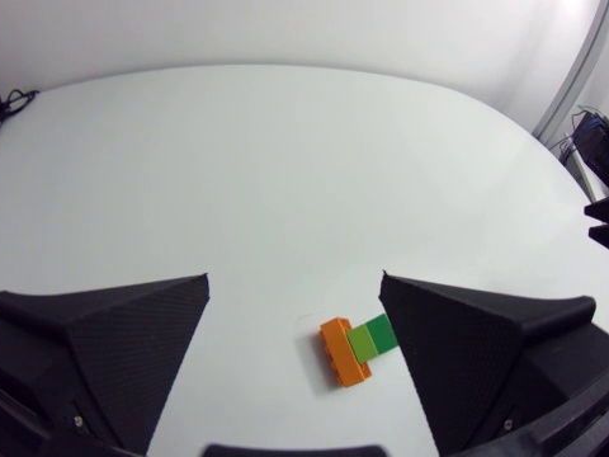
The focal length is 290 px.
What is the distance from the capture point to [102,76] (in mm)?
470

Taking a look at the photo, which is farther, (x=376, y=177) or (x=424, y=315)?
(x=376, y=177)

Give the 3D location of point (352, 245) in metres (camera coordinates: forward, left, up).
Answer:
(0.338, -0.056, -0.021)

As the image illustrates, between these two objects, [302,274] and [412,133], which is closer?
[302,274]

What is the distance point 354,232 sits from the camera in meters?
0.349

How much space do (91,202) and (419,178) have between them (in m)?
0.482

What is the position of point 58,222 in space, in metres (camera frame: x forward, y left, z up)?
(0.269, 0.312, 0.000)

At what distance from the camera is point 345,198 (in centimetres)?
37.9

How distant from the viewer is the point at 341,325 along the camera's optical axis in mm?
245

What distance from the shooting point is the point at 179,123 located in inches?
16.08

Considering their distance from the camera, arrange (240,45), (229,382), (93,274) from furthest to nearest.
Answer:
(240,45) → (93,274) → (229,382)

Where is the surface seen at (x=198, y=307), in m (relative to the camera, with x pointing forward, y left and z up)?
(0.103, 0.040, -0.031)

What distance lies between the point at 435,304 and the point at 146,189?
1.159ft

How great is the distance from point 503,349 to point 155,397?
0.294 ft

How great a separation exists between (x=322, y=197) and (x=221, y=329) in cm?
20.7

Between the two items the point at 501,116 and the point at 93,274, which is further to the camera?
the point at 501,116

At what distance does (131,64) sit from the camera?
18.77 inches

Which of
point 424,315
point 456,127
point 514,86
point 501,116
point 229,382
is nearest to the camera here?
point 424,315

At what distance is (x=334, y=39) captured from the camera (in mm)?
574

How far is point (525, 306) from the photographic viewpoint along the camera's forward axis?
1.91 inches

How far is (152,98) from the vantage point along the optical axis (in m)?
0.439

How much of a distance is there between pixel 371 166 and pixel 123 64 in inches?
22.48

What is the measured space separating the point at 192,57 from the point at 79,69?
0.920 ft
